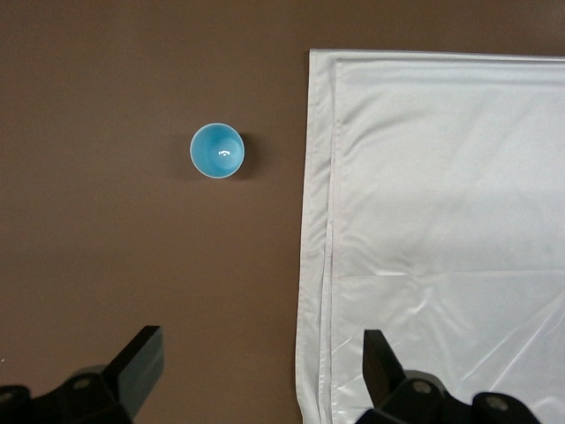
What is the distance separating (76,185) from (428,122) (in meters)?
0.59

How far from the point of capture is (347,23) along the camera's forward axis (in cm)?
53.8

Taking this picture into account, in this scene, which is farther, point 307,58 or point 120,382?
point 307,58

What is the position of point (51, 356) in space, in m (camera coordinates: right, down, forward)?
(-0.413, 0.249, 0.600)

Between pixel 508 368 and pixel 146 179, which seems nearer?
pixel 146 179

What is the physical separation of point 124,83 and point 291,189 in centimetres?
31.8

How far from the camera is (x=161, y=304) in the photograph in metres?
0.59

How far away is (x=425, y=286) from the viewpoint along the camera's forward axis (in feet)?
1.94

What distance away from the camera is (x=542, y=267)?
591mm

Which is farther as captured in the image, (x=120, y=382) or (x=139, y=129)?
(x=139, y=129)

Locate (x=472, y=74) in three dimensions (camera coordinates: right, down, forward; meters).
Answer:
(0.303, -0.228, 0.549)

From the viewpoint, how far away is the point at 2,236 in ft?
1.88

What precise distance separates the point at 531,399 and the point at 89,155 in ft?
2.91

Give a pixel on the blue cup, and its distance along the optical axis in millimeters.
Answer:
(217, 149), 553 millimeters

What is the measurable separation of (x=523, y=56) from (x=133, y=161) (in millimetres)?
656

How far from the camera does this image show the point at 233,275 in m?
0.59

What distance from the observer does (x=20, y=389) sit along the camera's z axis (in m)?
0.10

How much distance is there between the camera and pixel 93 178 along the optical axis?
56.3 cm
